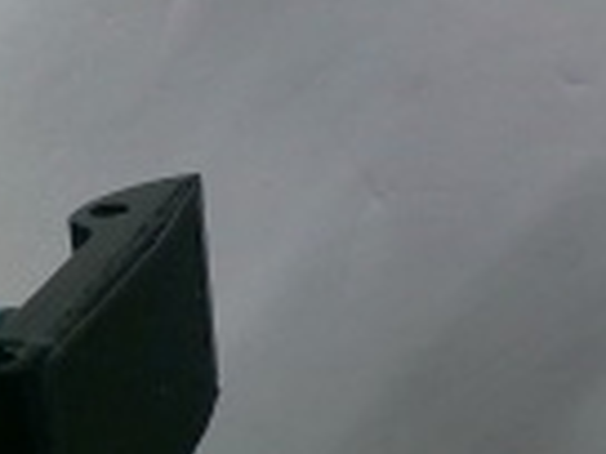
<question>Quick check: how far is the surface at [483, 340] from the surface at [296, 242], in cm?</question>
<answer>3.6 centimeters</answer>
<question>How far off is the surface at [238, 189] from whoever took this picture, in cm?</question>
<answer>16.9 centimeters</answer>
<question>The surface at [318, 420] from the surface at [398, 68], distance, in cm?</question>
<answer>6.4 centimeters</answer>
<question>Compute the depth of the surface at [483, 340] in camera coordinates. (Unit: cm)</question>
<answer>16.6 centimeters</answer>
<question>Looking at this photo, what's the depth of the surface at [233, 126], in cm?</question>
<answer>16.6 centimeters</answer>
<question>What's the z-distance of the surface at [523, 282] from the camera, in cm?</question>
<answer>16.2 centimeters</answer>
